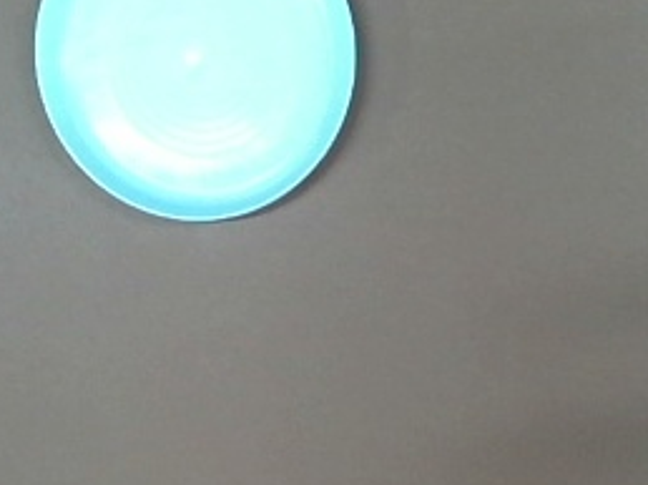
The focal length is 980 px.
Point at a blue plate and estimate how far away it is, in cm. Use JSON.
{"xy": [197, 31], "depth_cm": 56.5}
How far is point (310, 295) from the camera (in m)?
0.598
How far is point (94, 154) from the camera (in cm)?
57.4
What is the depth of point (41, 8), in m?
0.555
